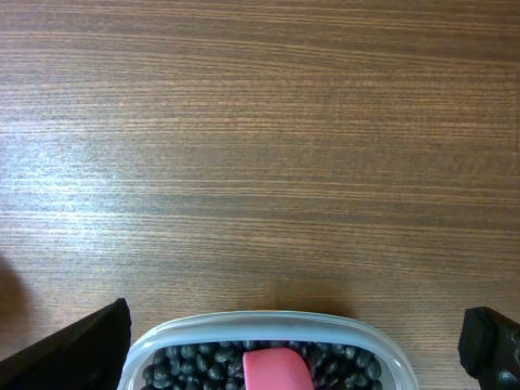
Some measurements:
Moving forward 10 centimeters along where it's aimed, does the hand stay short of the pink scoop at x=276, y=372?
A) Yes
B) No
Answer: B
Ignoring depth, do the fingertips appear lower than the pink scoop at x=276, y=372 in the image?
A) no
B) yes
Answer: A
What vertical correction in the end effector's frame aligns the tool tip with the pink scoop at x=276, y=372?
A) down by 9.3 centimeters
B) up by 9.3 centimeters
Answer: A
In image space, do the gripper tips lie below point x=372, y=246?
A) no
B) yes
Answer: B
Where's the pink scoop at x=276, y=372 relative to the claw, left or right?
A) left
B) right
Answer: A
